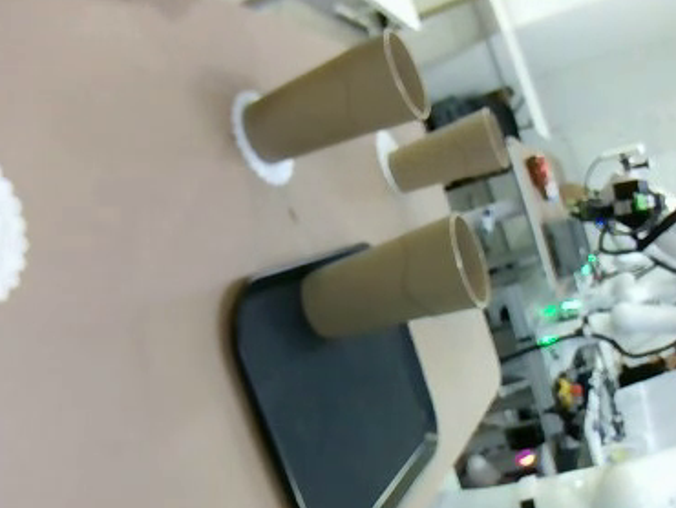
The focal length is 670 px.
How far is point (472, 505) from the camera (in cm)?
109.3
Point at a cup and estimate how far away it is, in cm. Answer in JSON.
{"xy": [426, 273], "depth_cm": 55.6}
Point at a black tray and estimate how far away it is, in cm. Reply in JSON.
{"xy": [342, 404], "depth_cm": 63.5}
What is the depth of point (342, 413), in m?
0.63
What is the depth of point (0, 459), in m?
0.29
